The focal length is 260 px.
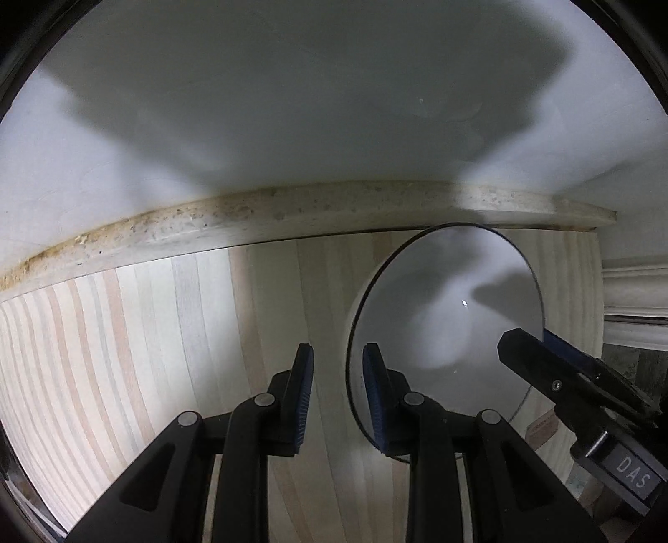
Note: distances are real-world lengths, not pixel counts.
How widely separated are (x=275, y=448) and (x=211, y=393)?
0.091 m

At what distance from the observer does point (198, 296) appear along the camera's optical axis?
0.428ft

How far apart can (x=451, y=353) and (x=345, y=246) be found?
0.313 feet

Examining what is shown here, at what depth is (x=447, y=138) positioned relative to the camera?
0.074m

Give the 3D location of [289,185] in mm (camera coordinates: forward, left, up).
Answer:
(103, 20, 42)

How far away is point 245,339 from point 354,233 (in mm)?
87

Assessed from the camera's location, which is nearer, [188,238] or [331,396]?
[188,238]

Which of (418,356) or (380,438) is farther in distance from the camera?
(418,356)

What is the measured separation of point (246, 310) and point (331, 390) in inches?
2.70

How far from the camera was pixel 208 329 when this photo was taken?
0.131 metres

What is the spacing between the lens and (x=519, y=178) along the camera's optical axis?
107 mm

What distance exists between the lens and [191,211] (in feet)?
0.312

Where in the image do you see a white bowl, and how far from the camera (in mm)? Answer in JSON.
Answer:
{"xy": [439, 309], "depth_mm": 146}

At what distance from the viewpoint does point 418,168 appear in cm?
9.9

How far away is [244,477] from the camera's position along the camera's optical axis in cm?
4.3

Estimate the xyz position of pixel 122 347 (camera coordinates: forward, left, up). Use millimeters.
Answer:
(119, 138, -41)

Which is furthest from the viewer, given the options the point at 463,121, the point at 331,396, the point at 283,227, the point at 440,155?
the point at 331,396

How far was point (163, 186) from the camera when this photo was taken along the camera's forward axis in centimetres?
7.8

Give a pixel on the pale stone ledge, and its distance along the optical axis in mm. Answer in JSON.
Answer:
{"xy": [292, 213], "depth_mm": 107}
